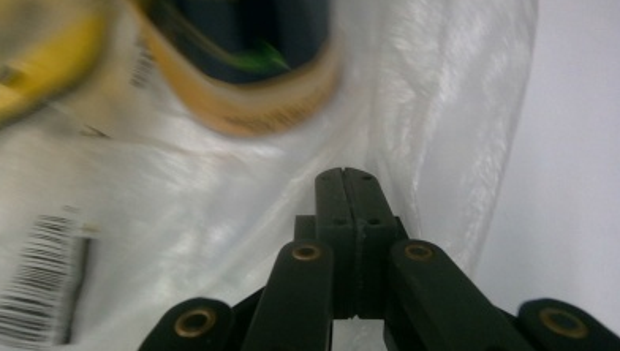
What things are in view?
Gripper, clear plastic, barcode, blurry dark and orange item, yellow object
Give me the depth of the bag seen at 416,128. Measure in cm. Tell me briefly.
Relative to the camera, the bag seen at 416,128 sits at a depth of 15.3 centimetres.
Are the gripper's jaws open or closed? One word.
Closed
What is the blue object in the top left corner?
The object in the top left corner is yellow, not blue, and too blurry to identify.
